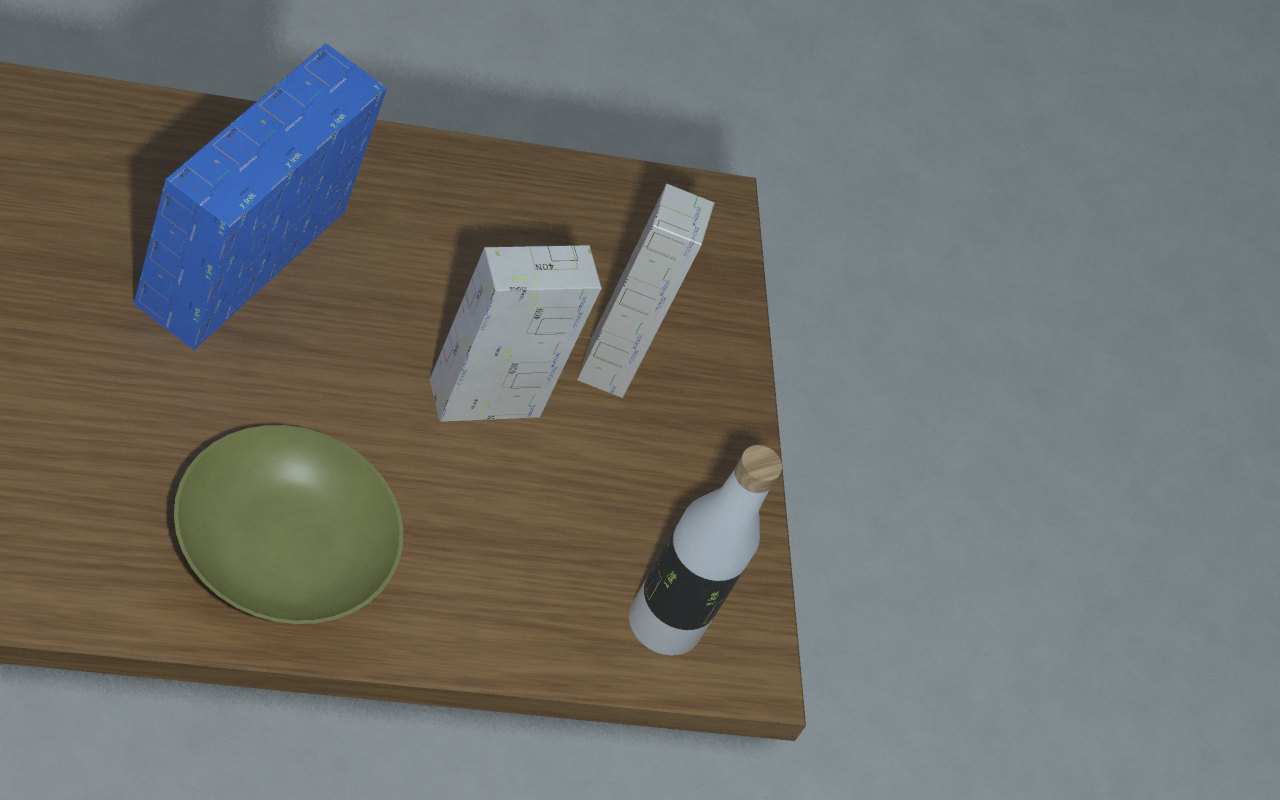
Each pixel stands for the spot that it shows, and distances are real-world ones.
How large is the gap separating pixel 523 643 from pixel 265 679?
0.199 meters

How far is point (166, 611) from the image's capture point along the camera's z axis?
6.762ft

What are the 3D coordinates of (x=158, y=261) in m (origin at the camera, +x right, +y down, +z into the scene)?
(-0.367, -0.106, 2.148)

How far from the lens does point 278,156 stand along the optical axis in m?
2.119

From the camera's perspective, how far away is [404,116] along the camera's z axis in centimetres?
337.2

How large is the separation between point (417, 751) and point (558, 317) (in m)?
0.889

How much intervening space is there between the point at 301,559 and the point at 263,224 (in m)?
0.256

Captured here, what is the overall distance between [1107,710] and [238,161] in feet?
4.797

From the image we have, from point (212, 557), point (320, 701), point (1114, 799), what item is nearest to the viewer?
point (212, 557)

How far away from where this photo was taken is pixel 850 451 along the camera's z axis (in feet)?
10.783

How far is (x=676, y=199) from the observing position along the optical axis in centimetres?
214.5

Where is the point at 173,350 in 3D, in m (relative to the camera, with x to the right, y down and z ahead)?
(-0.363, -0.038, 2.191)

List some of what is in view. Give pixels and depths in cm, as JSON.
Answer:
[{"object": "box", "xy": [257, 195], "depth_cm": 209.3}]

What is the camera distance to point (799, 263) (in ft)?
11.241

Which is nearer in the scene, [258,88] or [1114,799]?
[1114,799]

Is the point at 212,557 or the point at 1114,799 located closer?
the point at 212,557

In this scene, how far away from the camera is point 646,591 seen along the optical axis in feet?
7.017

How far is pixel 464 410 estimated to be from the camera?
2220 mm
